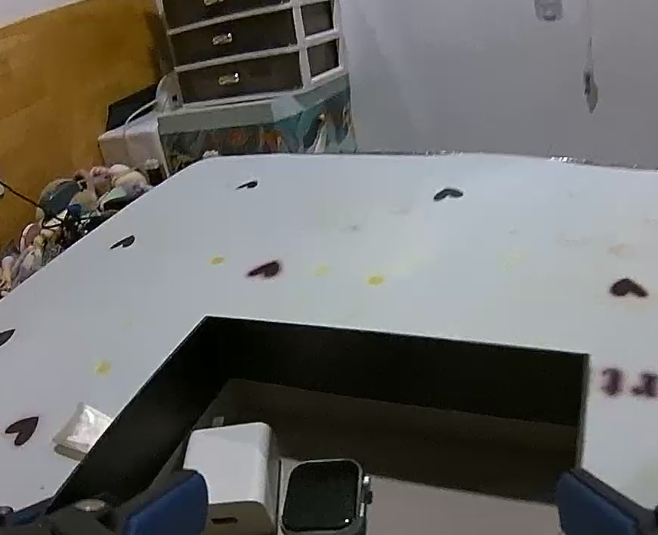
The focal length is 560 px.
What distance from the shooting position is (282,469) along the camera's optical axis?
0.273 metres

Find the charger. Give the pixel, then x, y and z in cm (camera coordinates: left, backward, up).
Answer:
(233,477), at (4.5, -24.1, -9.4)

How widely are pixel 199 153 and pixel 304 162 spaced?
0.540 m

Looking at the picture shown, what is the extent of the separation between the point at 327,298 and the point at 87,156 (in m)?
1.070

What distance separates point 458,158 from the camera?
0.614m

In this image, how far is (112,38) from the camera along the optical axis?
1.277 meters

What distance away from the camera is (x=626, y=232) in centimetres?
41.9

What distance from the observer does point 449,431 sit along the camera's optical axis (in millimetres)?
257

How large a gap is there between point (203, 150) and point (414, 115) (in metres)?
0.463

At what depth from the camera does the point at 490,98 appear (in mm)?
1117

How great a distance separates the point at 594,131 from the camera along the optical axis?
1034mm

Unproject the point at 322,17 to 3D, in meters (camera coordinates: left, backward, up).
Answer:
(0.023, -1.118, 0.534)

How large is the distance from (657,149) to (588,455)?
967mm

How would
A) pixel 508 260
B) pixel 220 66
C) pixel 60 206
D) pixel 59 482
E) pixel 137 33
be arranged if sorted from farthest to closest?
1. pixel 137 33
2. pixel 220 66
3. pixel 60 206
4. pixel 508 260
5. pixel 59 482

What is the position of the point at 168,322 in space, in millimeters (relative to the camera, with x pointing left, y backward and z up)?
(126, -428, -41)

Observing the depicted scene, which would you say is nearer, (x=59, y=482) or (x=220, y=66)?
(x=59, y=482)

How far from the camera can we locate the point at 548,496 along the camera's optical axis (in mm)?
225

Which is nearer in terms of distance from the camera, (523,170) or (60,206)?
(523,170)
